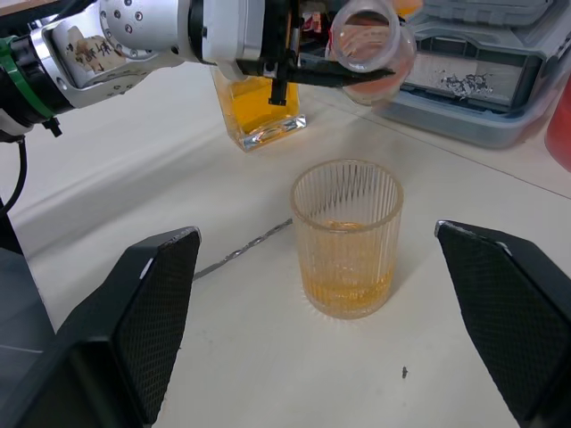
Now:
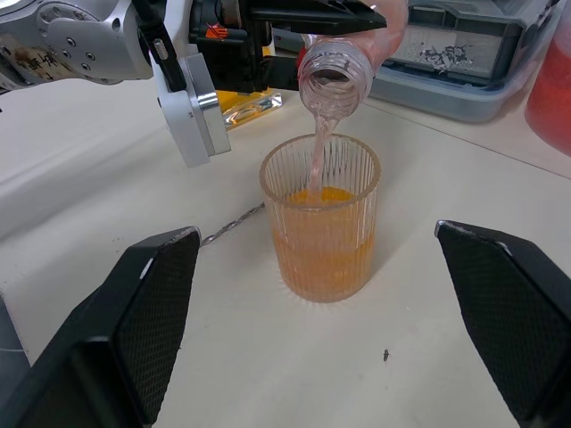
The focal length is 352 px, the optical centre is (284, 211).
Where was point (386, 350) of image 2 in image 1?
[405, 368]
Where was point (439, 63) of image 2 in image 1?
[460, 90]
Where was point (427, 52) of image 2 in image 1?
[448, 79]
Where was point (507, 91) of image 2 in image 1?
[527, 118]
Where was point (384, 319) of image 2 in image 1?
[403, 337]
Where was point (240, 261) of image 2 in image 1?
[265, 276]
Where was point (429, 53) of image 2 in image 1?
[450, 81]
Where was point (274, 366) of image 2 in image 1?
[296, 377]
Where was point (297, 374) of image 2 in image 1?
[318, 386]
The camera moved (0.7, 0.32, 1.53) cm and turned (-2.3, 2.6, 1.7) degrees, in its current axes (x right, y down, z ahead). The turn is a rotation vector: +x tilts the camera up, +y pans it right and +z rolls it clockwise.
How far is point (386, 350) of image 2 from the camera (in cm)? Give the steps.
Same point in image 1: (405, 368)
Lens distortion: small
Corrected for the turn = (405, 368) rotated by (2.3, -2.6, -1.7) degrees = (390, 346)
Parallax in x = 390 − 386 = 4 px, too small to triangulate
Depth ≈ 21.6 cm
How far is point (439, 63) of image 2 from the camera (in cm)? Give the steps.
Same point in image 1: (460, 90)
Lens distortion: small
Corrected for the turn = (460, 90) rotated by (2.3, -2.6, -1.7) degrees = (439, 72)
Parallax in y = 72 − 63 = 9 px, too small to triangulate
Depth ≈ 35.5 cm
